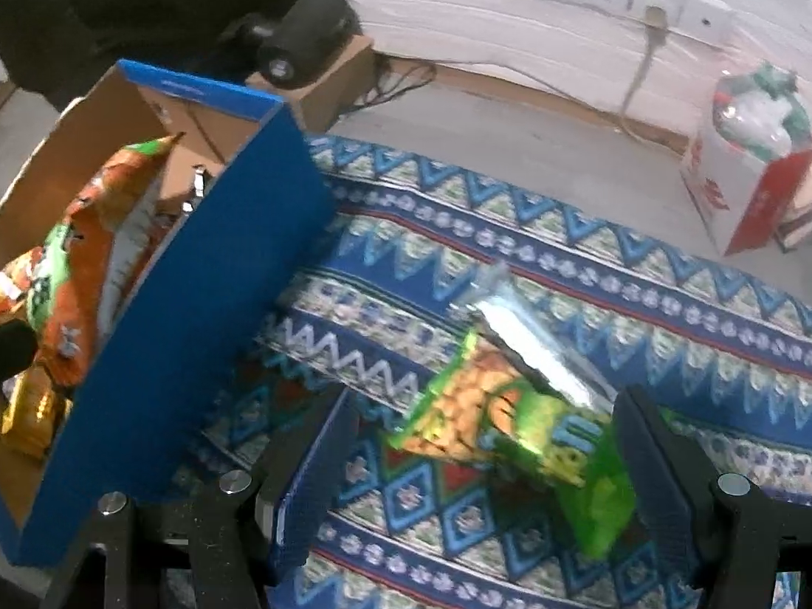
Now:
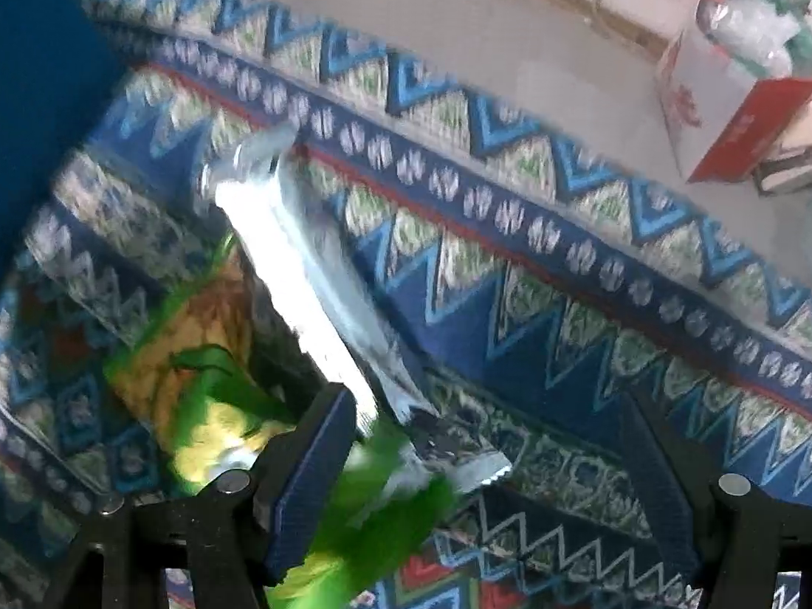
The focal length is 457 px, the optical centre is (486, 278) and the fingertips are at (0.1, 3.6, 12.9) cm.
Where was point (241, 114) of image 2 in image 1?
[464, 248]
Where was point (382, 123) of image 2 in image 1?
[566, 250]
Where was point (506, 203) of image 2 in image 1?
[647, 290]
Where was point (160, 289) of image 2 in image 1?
[426, 370]
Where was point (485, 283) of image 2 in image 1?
[642, 339]
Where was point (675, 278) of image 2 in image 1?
[746, 316]
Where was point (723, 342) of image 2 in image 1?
[779, 349]
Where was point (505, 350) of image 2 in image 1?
[660, 377]
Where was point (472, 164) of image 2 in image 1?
[627, 271]
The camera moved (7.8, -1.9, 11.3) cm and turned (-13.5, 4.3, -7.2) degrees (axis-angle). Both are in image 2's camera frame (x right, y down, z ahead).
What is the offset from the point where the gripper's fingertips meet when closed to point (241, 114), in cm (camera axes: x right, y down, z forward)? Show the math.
Same point in image 1: (464, 248)
Lens distortion: too large to triangulate
Depth by eye ~ 17.0 cm
Right of the camera ~ -10.8 cm
Down from the camera ~ -7.2 cm
Offset = (right, down, depth) - fingertips = (-10.8, -7.2, 17.0) - (0.1, 3.6, 12.9) = (-10.9, -10.8, 4.1) cm
Would closing now pinch that exact spot? no
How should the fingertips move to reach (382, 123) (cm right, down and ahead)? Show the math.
Same point in image 1: (566, 250)
Lens distortion: small
With the camera's turn undone = (566, 250) rotated by (13.5, -4.3, 7.2) degrees = (543, 148)
Disparity in x = 543 - 382 = 161 px
Pixels from centre = 543 - 486 = 57 px
Depth = (focal length * move right - pixels from centre * move ahead) / disparity = (457 * 7.8 - 57 * 11.3) / 161 = (3564.6 - 644.1) / 161 = 2920.5 / 161 = 18.1 cm
Right of the camera ~ -4.4 cm
Down from the camera ~ -6.5 cm
Offset = (right, down, depth) - fingertips = (-4.4, -6.5, 18.1) - (0.1, 3.6, 12.9) = (-4.5, -10.1, 5.2) cm
Would closing now pinch that exact spot? no
